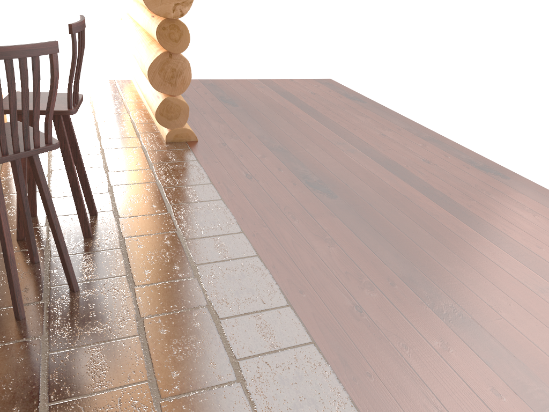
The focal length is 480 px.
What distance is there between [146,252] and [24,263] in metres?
0.69

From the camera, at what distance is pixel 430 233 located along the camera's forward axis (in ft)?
11.6

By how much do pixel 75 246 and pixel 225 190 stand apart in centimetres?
130

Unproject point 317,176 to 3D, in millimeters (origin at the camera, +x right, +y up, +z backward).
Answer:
(392, 270, -4314)

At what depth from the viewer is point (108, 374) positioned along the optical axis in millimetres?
2131

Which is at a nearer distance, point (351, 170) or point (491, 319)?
point (491, 319)

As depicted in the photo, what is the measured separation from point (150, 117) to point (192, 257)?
2.91 m

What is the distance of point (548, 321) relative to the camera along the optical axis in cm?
273

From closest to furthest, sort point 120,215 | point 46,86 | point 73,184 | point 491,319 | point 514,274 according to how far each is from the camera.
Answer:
1. point 491,319
2. point 73,184
3. point 514,274
4. point 120,215
5. point 46,86

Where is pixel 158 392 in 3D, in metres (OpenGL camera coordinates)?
(-0.50, -0.81, -2.07)

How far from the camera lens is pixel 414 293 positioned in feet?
9.39

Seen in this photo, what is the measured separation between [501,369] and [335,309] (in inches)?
34.2

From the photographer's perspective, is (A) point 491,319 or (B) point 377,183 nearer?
(A) point 491,319

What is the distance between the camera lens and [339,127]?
18.6 feet

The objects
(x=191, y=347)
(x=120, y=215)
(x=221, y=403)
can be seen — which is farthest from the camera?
(x=120, y=215)

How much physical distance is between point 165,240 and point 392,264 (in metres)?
1.50

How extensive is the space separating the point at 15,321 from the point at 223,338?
1040 mm

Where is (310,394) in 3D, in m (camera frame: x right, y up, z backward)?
(0.16, -0.84, -2.12)

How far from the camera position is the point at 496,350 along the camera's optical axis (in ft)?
8.13

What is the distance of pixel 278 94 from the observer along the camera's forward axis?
269 inches

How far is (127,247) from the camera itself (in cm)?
304

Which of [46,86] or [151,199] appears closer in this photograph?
[151,199]

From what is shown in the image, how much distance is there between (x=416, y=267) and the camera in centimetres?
311
